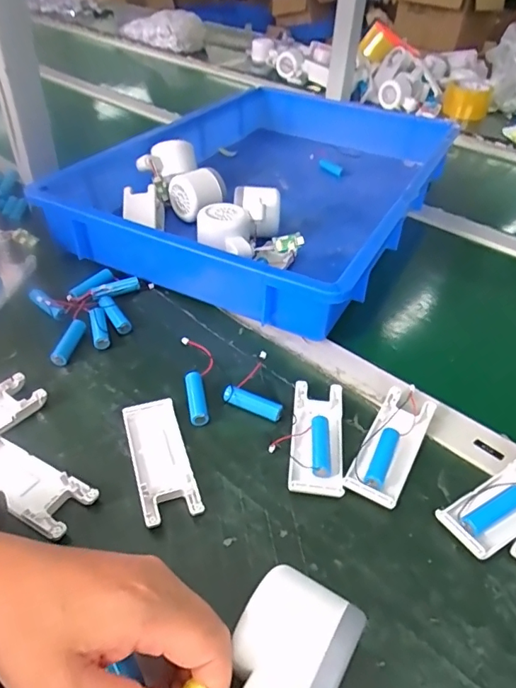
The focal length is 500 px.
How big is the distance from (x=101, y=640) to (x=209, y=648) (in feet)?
0.15

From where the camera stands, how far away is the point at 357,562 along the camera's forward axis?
32.5cm

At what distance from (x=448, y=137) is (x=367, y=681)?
68.1cm

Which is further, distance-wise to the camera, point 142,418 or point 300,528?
point 142,418

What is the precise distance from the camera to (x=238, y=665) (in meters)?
0.24

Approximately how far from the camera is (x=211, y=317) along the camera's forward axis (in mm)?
498

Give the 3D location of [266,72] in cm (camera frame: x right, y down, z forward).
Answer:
(2.1, -67.0, 122.9)

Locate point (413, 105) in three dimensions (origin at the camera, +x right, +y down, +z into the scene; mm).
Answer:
(321, -491, 1023)

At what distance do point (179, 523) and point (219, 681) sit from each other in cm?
12.8

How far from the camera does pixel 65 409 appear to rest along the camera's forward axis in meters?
0.41

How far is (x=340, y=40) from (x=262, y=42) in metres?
0.36

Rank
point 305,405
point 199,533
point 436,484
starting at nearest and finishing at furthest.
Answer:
point 199,533 < point 436,484 < point 305,405

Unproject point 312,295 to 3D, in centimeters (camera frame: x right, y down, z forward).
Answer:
(4.7, -4.1, 42.8)

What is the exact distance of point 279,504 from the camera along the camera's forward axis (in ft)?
1.15

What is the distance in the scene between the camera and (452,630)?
29.7 centimetres

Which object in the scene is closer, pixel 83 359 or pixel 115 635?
pixel 115 635

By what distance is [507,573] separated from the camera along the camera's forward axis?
32.2 centimetres

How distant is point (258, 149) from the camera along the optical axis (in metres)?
0.81

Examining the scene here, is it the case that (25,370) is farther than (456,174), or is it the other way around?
(456,174)

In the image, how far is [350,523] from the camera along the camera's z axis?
346mm

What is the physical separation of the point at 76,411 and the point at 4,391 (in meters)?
0.06

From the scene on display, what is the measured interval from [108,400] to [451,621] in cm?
29.4

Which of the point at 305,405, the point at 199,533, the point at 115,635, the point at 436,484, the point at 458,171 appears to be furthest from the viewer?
the point at 458,171
